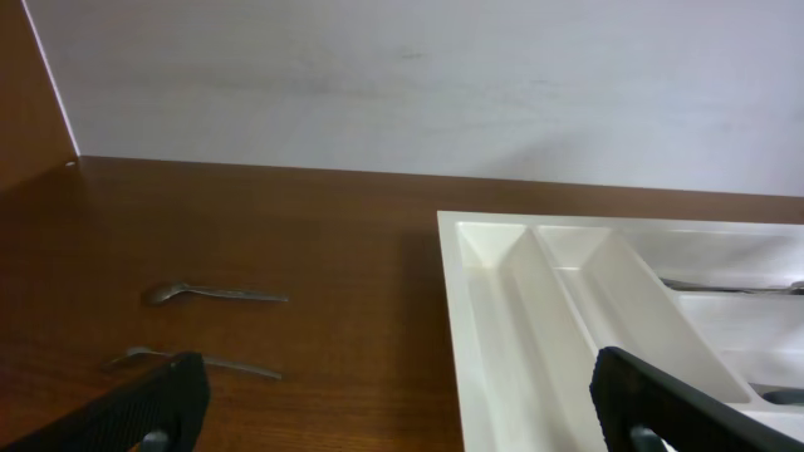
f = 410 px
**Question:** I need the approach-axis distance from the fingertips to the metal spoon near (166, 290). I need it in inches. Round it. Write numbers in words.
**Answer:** Nine inches

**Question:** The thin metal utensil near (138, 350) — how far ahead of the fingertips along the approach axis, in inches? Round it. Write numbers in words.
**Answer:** Seven inches

